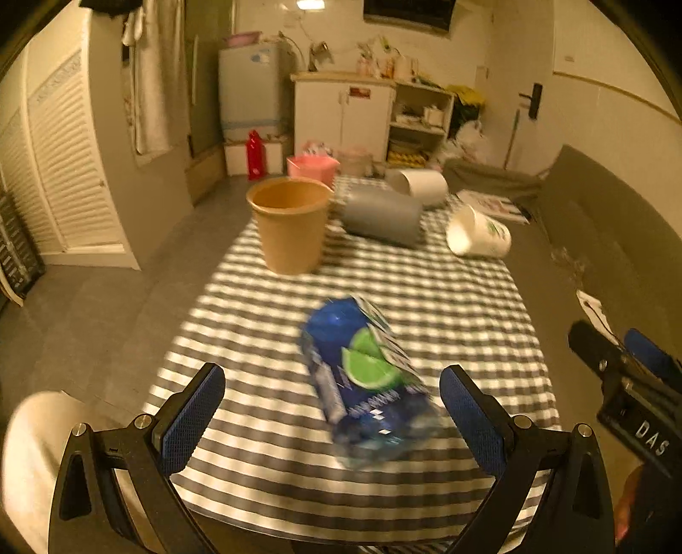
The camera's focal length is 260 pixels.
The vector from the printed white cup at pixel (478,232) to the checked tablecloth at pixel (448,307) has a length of 11.7 centimeters.
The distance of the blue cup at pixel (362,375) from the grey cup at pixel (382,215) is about 23.7 centimeters.
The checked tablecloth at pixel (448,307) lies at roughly 27.2 centimeters from the camera.
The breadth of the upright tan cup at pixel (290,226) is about 7.6 centimeters.
